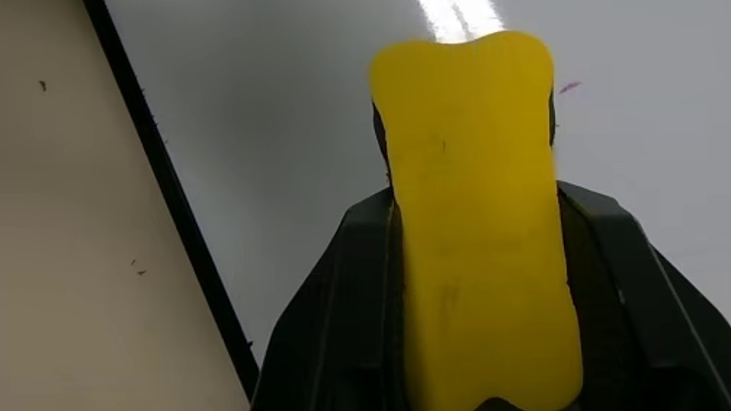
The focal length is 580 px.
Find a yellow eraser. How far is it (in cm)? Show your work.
Position in the image: (474, 230)
Endpoints: (458, 44), (494, 405)
Span in the image = sqrt((494 - 458)**2 + (405 - 44)**2) = 363 px
Physical span ~ 5.7 cm
Distance from the camera = focal length * physical span / span in the image = 580 * 5.7 / 363 = 9.1 cm
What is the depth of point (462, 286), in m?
0.080
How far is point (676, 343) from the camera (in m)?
0.063
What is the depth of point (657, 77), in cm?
12.8
